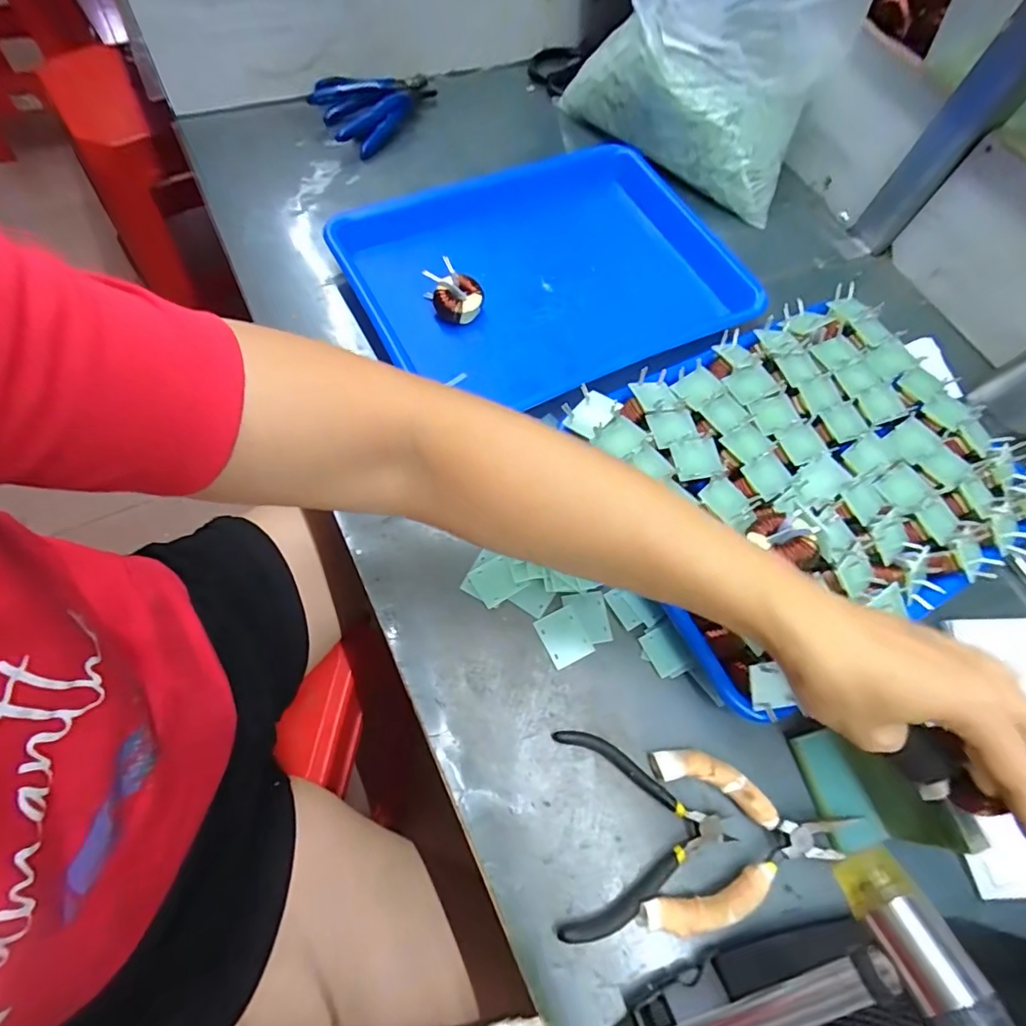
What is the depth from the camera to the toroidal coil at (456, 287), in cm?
43.4
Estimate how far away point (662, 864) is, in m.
0.293
